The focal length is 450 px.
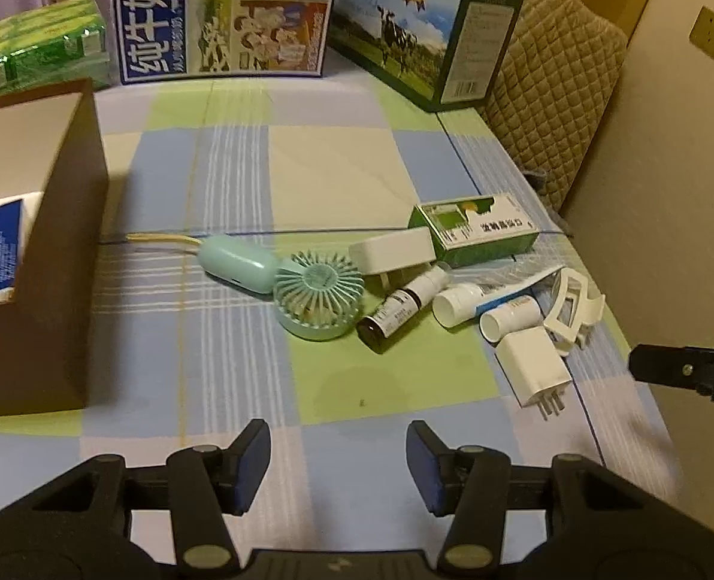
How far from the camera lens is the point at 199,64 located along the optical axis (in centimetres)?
51.6

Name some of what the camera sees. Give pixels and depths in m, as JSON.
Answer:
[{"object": "white charger plug", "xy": [533, 369], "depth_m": 0.302}, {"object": "white clip", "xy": [575, 306], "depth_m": 0.353}, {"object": "dark bottle", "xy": [398, 315], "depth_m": 0.314}, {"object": "brown box", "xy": [69, 276], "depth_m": 0.248}, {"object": "mint hand fan", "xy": [317, 294], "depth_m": 0.304}, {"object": "green-white carton", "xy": [476, 228], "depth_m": 0.382}]

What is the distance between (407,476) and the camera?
263 mm

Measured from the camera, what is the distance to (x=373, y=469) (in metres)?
0.263

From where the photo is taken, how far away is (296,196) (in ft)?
1.354

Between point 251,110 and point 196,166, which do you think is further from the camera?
point 251,110

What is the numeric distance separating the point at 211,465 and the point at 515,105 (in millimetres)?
847

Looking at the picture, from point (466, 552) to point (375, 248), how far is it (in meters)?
0.273

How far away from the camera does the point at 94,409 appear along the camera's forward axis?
24.9cm

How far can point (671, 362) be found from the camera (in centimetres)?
16.9

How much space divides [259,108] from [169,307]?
0.999 ft

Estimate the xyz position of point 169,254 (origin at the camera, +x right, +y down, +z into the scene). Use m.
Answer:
(-0.154, -0.031, 0.345)

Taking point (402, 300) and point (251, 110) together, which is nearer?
point (402, 300)

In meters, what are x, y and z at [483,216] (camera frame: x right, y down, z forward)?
(0.116, -0.068, 0.395)

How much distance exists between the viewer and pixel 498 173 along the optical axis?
504 mm

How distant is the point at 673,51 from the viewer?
2.096 ft

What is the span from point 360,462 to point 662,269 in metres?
0.827

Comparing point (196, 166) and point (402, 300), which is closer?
point (402, 300)
